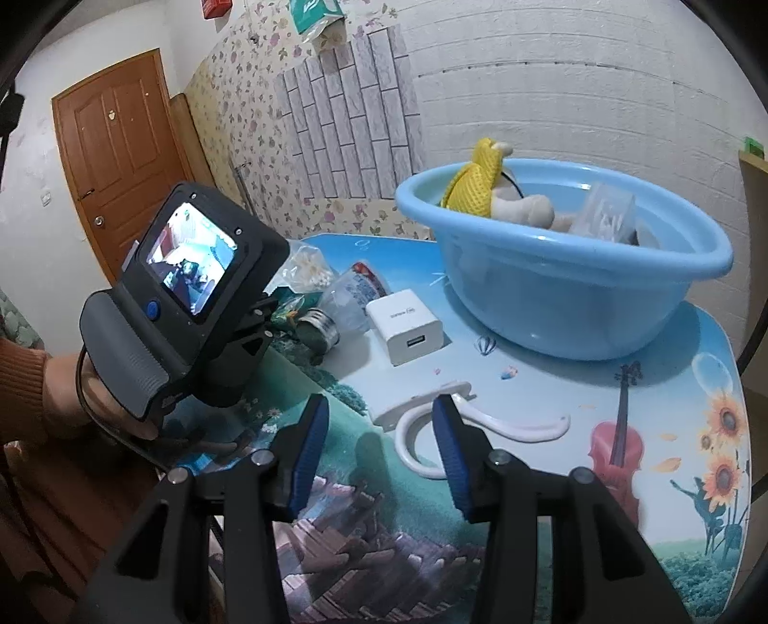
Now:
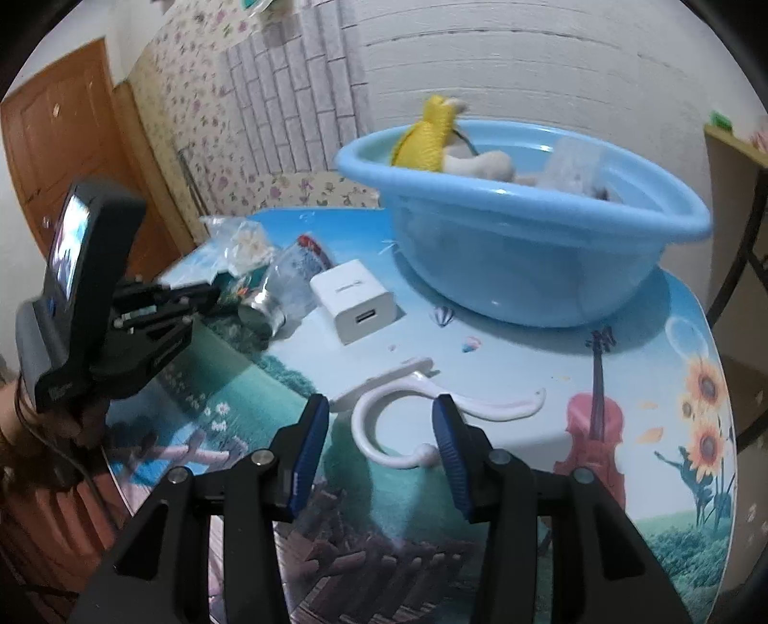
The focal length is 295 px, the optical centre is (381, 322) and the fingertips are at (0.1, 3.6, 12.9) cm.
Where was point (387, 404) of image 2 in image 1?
[427, 421]
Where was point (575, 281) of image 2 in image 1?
[605, 316]
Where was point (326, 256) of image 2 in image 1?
[380, 283]
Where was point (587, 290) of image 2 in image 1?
[616, 325]
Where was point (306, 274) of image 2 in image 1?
[359, 298]
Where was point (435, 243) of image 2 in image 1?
[482, 278]
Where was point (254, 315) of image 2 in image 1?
[310, 332]
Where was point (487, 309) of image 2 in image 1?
[526, 341]
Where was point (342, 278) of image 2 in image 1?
[396, 305]
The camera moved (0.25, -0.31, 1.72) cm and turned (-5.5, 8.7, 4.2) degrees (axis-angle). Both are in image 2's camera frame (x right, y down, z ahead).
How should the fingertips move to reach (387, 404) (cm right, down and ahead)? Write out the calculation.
In image 1: (427, 421)
Lens distortion: too large to triangulate
Depth by eye ≈ 14.1 cm
Right of the camera = (x − centre x) × depth / focal length = (387 − 381) × 14.1 / 295 = 0.3 cm
Down from the camera = (y − centre y) × depth / focal length = (404 − 322) × 14.1 / 295 = 3.9 cm
From the fingertips = (right, down, depth) − fingertips = (0.3, 3.9, 14.1) − (0.1, 3.6, 12.9) = (0.2, 0.3, 1.2) cm
Between the fingers? maybe
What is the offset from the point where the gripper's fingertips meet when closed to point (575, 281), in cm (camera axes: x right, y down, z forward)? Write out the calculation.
In image 1: (605, 316)
Lens distortion: too large to triangulate
Depth by eye ≈ 10.9 cm
Right of the camera ≈ 8.6 cm
Down from the camera ≈ -1.9 cm
From the fingertips = (right, down, depth) − fingertips = (8.6, -1.9, 10.9) − (0.1, 3.6, 12.9) = (8.5, -5.5, -2.0) cm
Between the fingers? no
